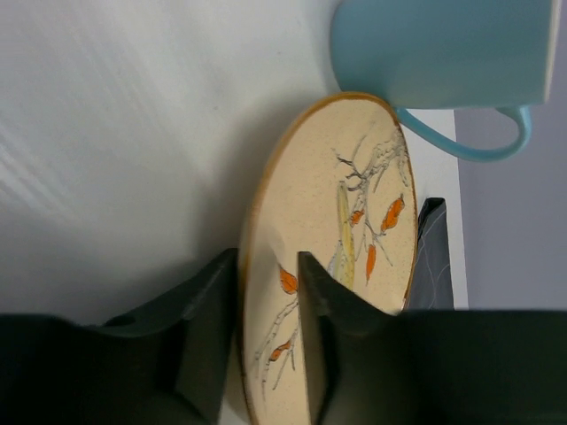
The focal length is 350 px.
- How far does the camera sit from the mug at (444, 52) (centimetres)?
- About 16 centimeters.
- How far does the camera sit from pixel (174, 390) (centimetres)?
- About 7 centimeters.
- How far does the camera sit from pixel (523, 58) (centimetres)?
- About 15 centimeters.
- How far does the camera sit from pixel (548, 374) (centimetres)?
- About 3 centimeters.
- How far does the camera sit from pixel (196, 223) (centimetres)?
- About 13 centimeters.
- How far does the camera sit from pixel (456, 199) (centimetres)?
- About 51 centimeters.
- Depth-wise, how much farther is pixel (316, 256) than pixel (228, 145) (centimetres)?
- About 4 centimeters.
